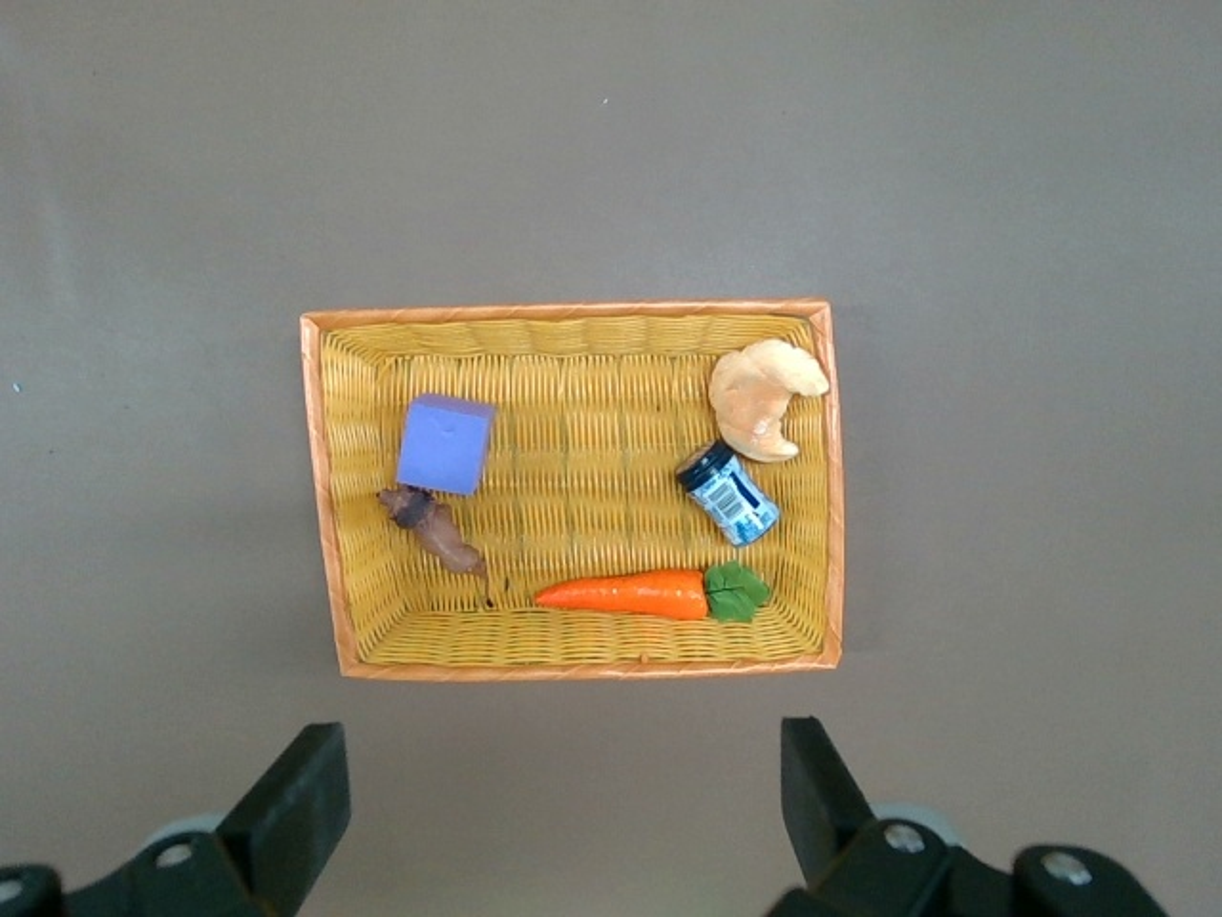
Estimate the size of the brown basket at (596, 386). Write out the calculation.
Physical span ≈ 39.6 cm
Edge pixels: (317, 498), (840, 485)
Span in pixels = √((840 − 317)² + (498 − 485)²) = 523 px
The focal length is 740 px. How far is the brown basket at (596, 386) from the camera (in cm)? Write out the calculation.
Depth = focal length × physical span / span in pixels = 740 × 39.6 / 523 = 56.0 cm
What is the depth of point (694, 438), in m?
0.612
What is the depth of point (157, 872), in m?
0.099
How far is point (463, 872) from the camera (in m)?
0.658
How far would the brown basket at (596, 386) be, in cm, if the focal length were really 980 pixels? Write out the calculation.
Depth = focal length × physical span / span in pixels = 980 × 39.6 / 523 = 74.2 cm
